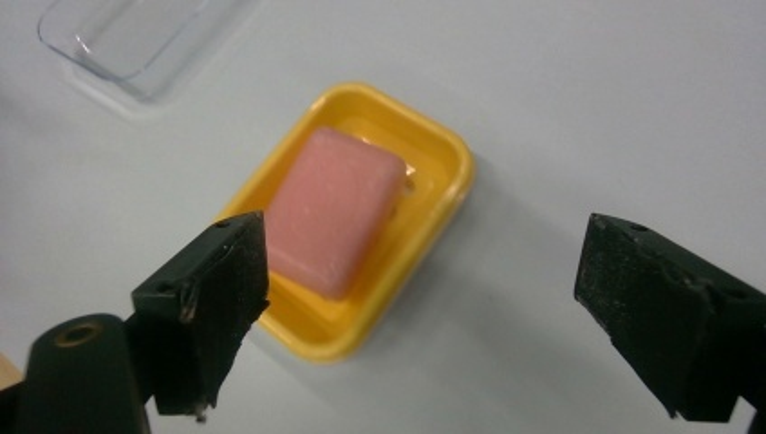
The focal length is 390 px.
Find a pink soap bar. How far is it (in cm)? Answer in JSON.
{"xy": [327, 212], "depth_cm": 18.4}
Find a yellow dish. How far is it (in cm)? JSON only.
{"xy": [320, 326], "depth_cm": 19.7}
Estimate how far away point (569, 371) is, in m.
0.193
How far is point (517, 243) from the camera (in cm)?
21.5
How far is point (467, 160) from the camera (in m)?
0.193
